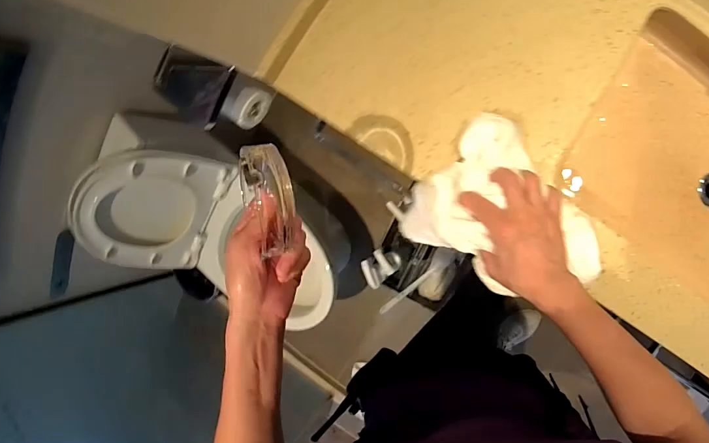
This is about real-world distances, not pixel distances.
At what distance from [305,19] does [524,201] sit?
426 mm

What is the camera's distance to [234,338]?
0.372m

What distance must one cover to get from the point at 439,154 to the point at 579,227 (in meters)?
0.213

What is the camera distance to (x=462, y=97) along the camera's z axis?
1.701 ft

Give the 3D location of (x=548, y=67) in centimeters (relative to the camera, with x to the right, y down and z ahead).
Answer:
(25.7, -21.5, 47.3)

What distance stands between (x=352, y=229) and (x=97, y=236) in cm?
86.0

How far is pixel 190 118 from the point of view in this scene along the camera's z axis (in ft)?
3.936

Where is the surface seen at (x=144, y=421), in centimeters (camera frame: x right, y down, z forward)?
(-107.8, 93.3, 158.3)

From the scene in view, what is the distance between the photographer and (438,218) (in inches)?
18.42

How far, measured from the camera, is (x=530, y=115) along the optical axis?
48.7cm

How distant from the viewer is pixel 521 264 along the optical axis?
0.403m

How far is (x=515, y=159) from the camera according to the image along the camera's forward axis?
0.453m

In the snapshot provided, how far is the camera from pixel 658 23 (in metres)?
0.471

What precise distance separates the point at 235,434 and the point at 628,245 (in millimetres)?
544

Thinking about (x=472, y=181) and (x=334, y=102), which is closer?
(x=472, y=181)

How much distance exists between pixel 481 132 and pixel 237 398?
0.412 metres

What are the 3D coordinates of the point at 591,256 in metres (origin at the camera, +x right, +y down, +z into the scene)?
(0.299, 0.046, 0.446)

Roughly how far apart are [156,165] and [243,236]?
0.694 m

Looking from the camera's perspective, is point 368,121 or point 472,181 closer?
point 472,181

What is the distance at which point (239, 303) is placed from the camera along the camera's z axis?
367 mm
